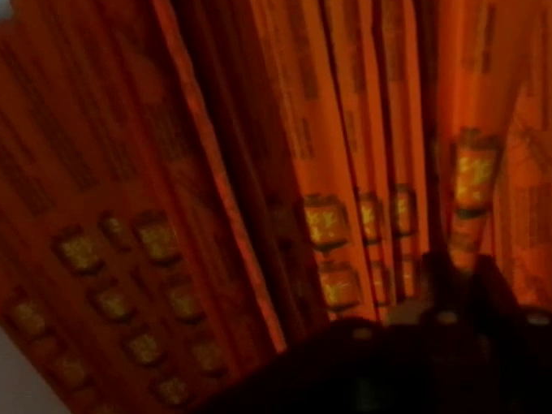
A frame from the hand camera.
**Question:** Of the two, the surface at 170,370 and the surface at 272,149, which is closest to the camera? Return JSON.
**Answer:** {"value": "surface at 272,149"}

